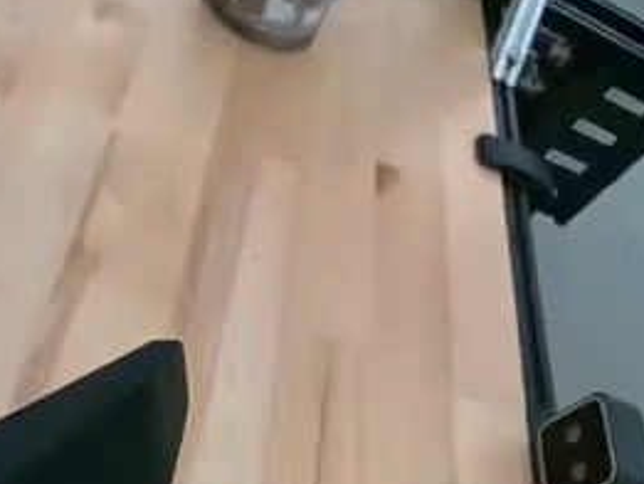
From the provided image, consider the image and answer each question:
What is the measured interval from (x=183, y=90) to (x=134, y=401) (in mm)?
347

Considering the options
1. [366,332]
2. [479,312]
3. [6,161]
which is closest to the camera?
[6,161]

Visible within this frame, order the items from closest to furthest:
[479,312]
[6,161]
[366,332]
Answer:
[6,161], [366,332], [479,312]

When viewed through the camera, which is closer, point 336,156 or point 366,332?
point 366,332

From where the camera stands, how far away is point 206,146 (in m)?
0.405

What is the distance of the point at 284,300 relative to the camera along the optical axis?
37.0 centimetres

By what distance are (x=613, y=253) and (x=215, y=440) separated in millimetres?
1837

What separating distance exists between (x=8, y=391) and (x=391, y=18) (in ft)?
1.226

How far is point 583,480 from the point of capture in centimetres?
34.0

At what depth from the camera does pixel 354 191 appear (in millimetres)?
435

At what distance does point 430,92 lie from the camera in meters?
0.525

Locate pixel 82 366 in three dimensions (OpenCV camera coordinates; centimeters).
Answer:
(-8.9, 4.7, 31.0)

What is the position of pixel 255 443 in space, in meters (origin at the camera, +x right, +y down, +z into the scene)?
(-0.026, 0.080, 0.322)

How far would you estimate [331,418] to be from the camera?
34.5cm

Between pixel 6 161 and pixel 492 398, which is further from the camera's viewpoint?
pixel 492 398

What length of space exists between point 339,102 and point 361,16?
9.9 cm

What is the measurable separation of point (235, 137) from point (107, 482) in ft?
1.124

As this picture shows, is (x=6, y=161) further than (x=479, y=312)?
No

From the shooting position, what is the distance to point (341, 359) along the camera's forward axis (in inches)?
14.37

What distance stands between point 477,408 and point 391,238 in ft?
0.329

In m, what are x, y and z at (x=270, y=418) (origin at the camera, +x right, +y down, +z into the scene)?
(-0.020, 0.072, 0.332)

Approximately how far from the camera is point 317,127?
453mm

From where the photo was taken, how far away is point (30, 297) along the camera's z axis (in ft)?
1.039
